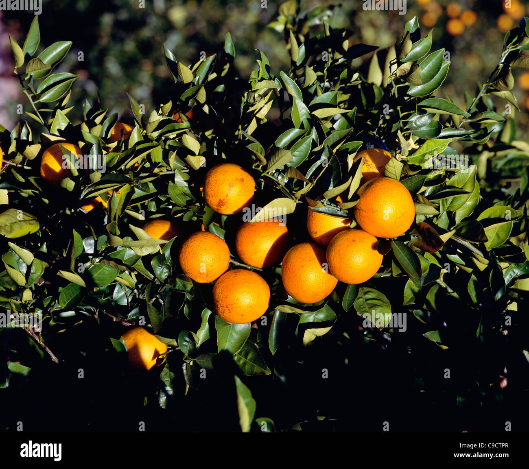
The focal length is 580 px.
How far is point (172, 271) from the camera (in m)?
0.81
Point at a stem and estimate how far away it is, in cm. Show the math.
Pixel: (34, 107)
Edge pixels: (20, 82), (46, 128)
Span in pixels = √((46 − 20)² + (128 − 82)²) = 53 px
Physical span ≈ 8.0 cm
Distance from the camera = focal length × physical span / span in pixels = 580 × 8.0 / 53 = 87.5 cm
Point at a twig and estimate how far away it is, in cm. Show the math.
Pixel: (41, 344)
Edge pixels: (25, 327), (58, 362)
Span in pixels = √((58 − 25)² + (362 − 327)²) = 48 px
Physical span ≈ 6.7 cm
Distance from the camera = focal length × physical span / span in pixels = 580 × 6.7 / 48 = 81.0 cm
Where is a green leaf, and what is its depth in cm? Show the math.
Pixel: (245, 405)
Edge pixels: (238, 376), (248, 431)
Span in pixels = √((248 − 238)² + (431 − 376)²) = 56 px
Physical span ≈ 5.9 cm
Distance from the camera = focal length × physical span / span in pixels = 580 × 5.9 / 56 = 61.1 cm
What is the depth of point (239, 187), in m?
0.77
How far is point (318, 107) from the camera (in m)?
0.83
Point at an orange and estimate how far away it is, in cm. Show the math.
Pixel: (384, 208)
Edge pixels: (365, 183), (403, 232)
Span in pixels = √((403 − 365)² + (232 − 183)²) = 62 px
Physical span ≈ 7.8 cm
Distance from the camera = focal length × physical span / span in pixels = 580 × 7.8 / 62 = 73.0 cm
